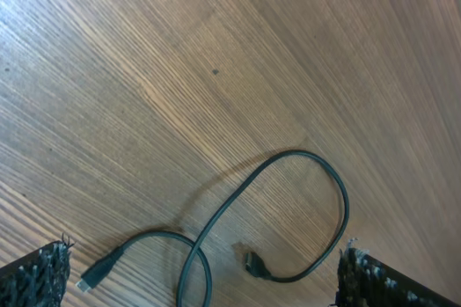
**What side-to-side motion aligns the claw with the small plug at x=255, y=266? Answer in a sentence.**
Lining my fingers up with the small plug at x=255, y=266 takes a sideways move of 5.4 cm right.

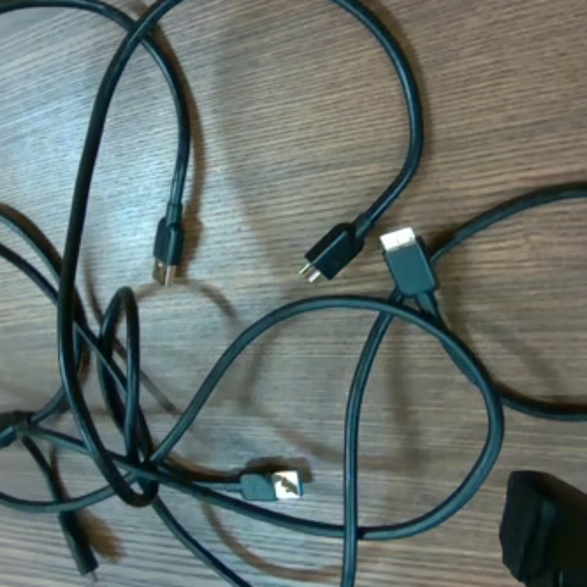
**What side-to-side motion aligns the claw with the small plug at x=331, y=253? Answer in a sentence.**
Lining my fingers up with the small plug at x=331, y=253 takes a sideways move of 3.5 cm right.

